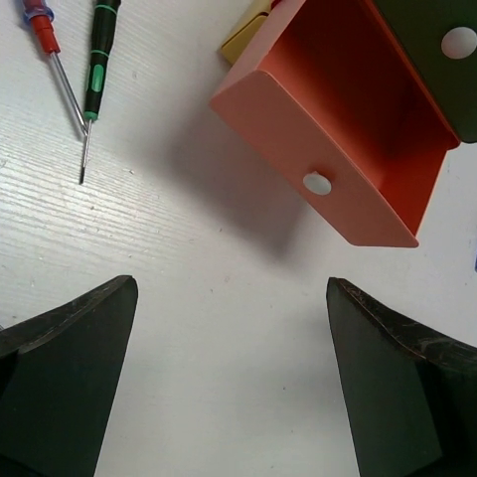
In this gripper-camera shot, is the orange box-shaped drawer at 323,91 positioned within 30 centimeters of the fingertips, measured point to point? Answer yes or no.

Yes.

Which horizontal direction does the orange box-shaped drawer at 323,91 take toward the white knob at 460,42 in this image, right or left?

Right.

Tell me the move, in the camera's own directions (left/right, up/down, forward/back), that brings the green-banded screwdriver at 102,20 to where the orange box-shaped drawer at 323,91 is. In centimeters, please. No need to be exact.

17 centimeters right, 4 centimeters down, 5 centimeters forward.

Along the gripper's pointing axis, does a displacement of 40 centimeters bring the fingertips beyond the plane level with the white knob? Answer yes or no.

Yes.

